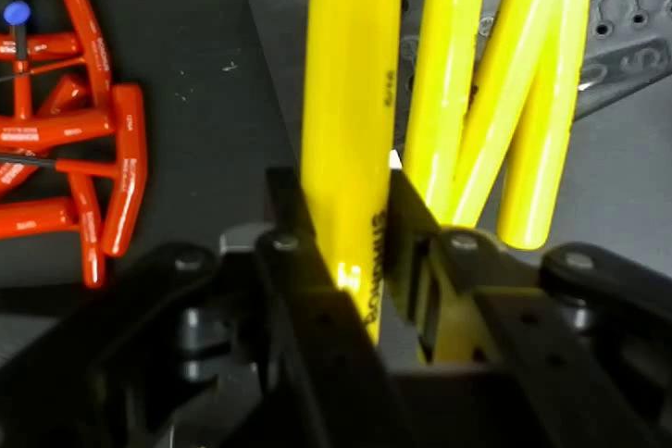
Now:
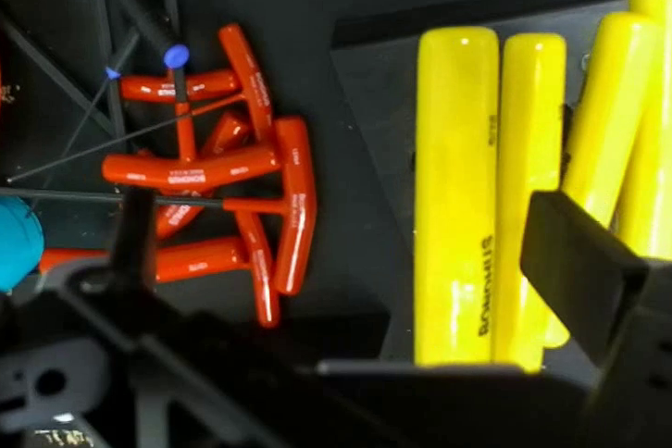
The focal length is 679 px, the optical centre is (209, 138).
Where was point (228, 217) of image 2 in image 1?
[60, 178]
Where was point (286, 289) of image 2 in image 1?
[112, 251]
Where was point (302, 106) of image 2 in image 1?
[142, 74]
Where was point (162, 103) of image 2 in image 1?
[2, 60]
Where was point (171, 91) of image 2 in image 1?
[12, 48]
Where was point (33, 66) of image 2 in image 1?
out of view
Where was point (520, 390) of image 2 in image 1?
on the gripper
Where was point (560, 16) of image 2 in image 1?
hidden
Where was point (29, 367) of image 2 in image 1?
on the gripper
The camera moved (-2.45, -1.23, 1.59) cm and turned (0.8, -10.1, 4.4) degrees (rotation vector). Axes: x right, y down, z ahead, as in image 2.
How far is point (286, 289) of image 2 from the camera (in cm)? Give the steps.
In image 1: (112, 251)
Lens distortion: small
Without the rotation = (112, 251) rotated by (-0.8, 10.1, -4.4) degrees = (241, 262)
Parallax in x = 241 − 286 = -45 px
Pixels from centre = 241 − 209 = 32 px
Depth = (focal length × move right − pixels from centre × move ahead) ÷ parallax = (679 × (-2.45) − 32 × 1.59) ÷ (-45) = (-1663.55 − 50.88) ÷ (-45) = -1714.43 ÷ (-45) = 38.1 cm
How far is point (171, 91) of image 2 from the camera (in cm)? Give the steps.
In image 1: (12, 48)
Lens distortion: small
Without the rotation = (12, 48) rotated by (-0.8, 10.1, -4.4) degrees = (131, 71)
Parallax in x = 131 − 171 = -40 px
Pixels from centre = 131 − 209 = -78 px
Depth = (focal length × move right − pixels from centre × move ahead) ÷ parallax = (679 × (-2.45) − (-78) × 1.59) ÷ (-40) = (-1663.55 − (-124.02)) ÷ (-40) = -1539.53 ÷ (-40) = 38.5 cm
